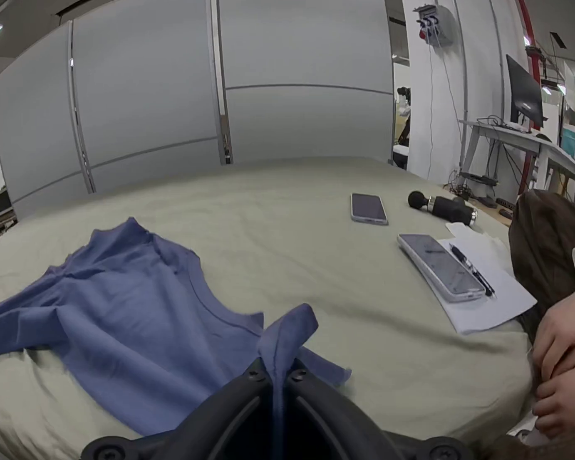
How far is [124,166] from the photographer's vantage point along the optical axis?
4.332 feet

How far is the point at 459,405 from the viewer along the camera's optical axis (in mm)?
134

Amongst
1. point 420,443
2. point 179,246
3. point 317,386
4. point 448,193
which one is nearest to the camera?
point 420,443

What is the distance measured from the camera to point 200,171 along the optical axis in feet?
3.207

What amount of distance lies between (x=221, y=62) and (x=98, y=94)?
832mm

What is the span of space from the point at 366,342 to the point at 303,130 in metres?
1.497

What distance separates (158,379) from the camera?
15.0 centimetres

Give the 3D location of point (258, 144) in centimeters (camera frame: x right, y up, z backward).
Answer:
(-17.8, 55.4, -147.3)

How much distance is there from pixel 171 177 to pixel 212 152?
0.588 meters

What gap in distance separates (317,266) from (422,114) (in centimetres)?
239.5

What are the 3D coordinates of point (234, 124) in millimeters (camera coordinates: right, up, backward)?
(-322, 668, -1386)

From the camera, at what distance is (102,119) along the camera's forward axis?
45.31 inches

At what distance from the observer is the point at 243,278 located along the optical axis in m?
0.305

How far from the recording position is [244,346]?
192 millimetres

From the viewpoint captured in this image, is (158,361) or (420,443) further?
(158,361)

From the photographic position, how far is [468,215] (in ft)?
1.450

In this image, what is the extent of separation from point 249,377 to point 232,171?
35.05 inches

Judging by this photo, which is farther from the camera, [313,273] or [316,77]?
[316,77]

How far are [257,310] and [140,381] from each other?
0.478ft

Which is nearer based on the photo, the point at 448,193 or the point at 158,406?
the point at 158,406

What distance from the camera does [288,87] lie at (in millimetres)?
1358

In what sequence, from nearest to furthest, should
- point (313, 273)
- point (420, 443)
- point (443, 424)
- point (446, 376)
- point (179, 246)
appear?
1. point (420, 443)
2. point (443, 424)
3. point (446, 376)
4. point (313, 273)
5. point (179, 246)

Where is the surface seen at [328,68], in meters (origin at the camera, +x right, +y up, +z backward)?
(0.281, 1.083, -1.347)
